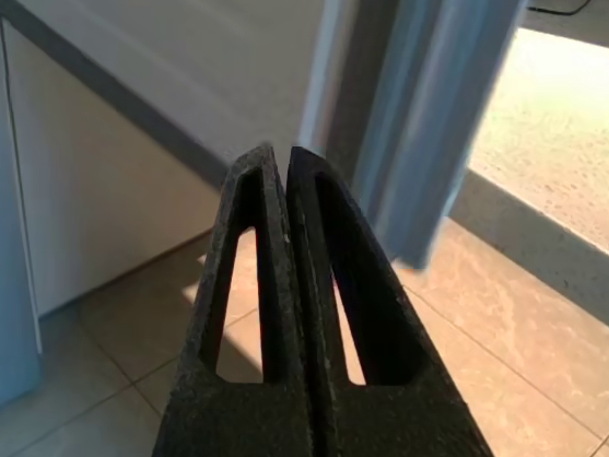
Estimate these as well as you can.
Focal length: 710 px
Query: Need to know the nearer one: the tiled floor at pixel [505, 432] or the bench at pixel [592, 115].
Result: the bench
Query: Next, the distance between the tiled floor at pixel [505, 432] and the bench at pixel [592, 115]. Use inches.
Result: 35.2 inches
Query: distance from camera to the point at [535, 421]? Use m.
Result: 1.298 meters
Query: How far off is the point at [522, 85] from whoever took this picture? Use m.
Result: 0.517 meters
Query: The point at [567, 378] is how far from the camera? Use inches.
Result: 54.2 inches
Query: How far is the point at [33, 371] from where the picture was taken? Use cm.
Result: 112.4 centimeters
